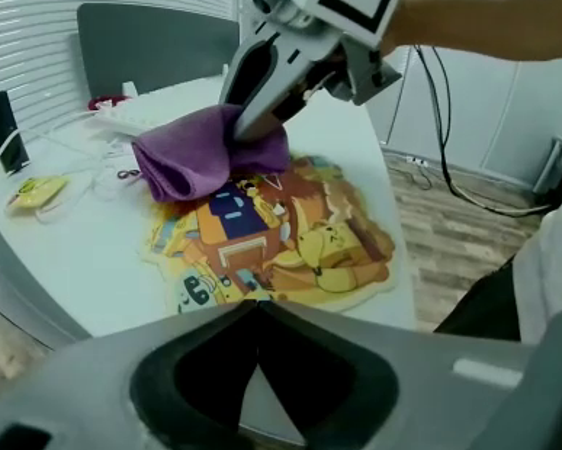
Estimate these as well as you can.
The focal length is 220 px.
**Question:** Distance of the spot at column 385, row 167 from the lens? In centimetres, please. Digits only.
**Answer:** 26.0

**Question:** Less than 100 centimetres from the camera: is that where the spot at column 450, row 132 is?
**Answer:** Nope.

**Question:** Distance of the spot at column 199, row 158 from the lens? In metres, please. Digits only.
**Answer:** 0.167

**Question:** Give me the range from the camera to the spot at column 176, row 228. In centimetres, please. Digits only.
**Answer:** 15.6

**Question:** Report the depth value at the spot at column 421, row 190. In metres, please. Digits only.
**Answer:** 1.647

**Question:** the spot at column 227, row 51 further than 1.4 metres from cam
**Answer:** Nope.

